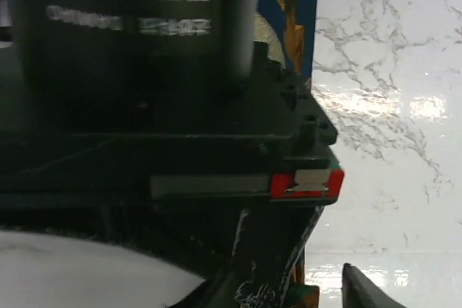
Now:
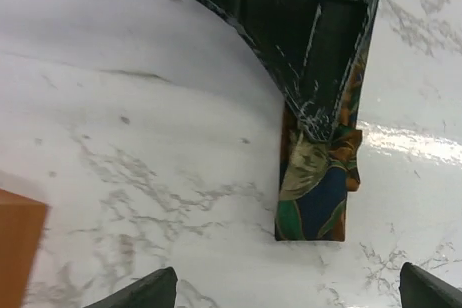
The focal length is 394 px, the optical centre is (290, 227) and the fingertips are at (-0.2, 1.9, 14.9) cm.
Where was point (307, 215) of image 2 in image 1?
out of view
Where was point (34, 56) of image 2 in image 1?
out of view
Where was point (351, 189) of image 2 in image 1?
out of view
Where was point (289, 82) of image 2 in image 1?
[218, 270]
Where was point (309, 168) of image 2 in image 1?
out of view
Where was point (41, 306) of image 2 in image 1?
out of view
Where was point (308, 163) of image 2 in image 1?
out of view
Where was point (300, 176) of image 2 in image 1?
out of view
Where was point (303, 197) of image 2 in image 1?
out of view
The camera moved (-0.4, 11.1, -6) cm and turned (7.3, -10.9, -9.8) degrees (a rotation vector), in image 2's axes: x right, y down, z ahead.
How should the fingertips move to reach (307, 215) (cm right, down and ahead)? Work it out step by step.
Same point in image 1: out of view, so can't triangulate
Depth: about 21.8 cm
Right of the camera = (x - centre x) * depth / focal length = (307 - 290) * 21.8 / 394 = 0.9 cm
Down from the camera = (y - centre y) * depth / focal length = (215 - 227) * 21.8 / 394 = -0.7 cm
Offset = (right, down, depth) - fingertips = (0.9, -0.7, 21.8) - (-0.2, 1.9, 14.9) = (1.1, -2.6, 6.9) cm
If I closed now, would that point be between the fingertips? no
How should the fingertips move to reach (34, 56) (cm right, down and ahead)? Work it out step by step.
Same point in image 1: out of view, so can't triangulate
Depth: about 25.2 cm
Right of the camera: about -16.6 cm
Down from the camera: about -11.1 cm
Offset = (right, down, depth) - fingertips = (-16.6, -11.1, 25.2) - (-0.2, 1.9, 14.9) = (-16.4, -13.0, 10.3) cm
If I closed now, would that point be between the fingertips? no
